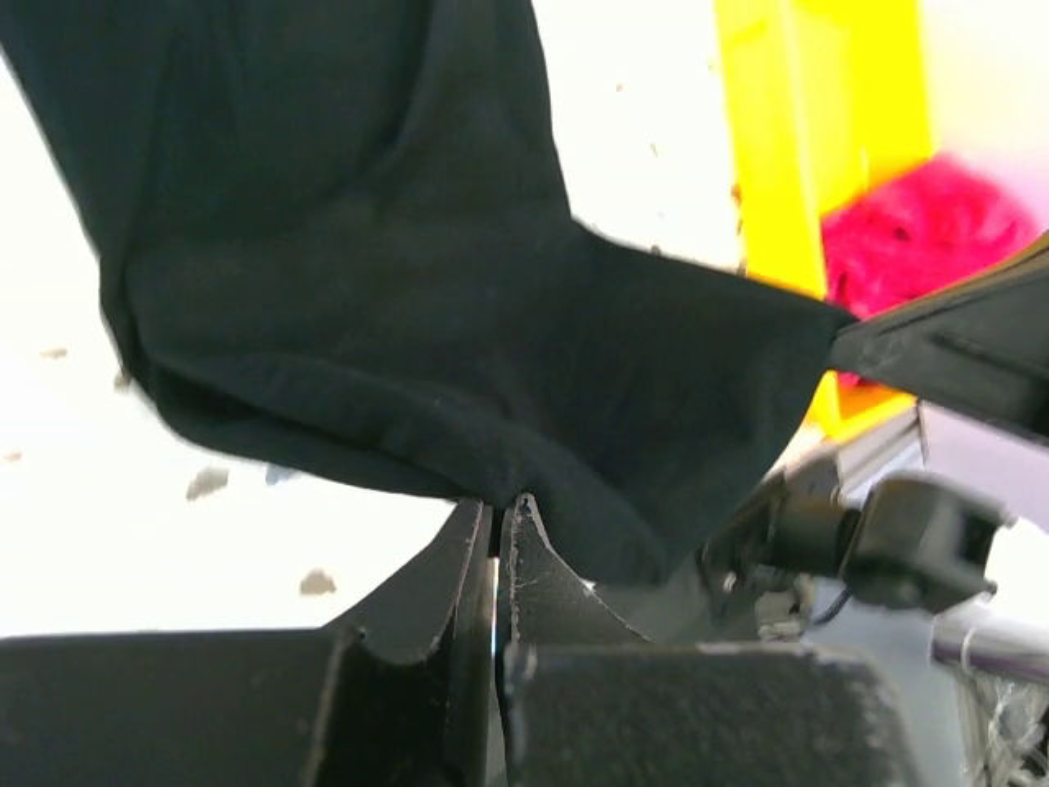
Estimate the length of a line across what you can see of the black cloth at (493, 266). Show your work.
Real size ≈ 31.3 cm
Edges: (32, 109), (819, 378)
Size in pixels = √((819 − 32)² + (378 − 109)²) = 832 px
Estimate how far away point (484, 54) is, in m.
0.35
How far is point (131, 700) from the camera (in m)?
0.03
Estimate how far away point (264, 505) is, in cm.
28.7
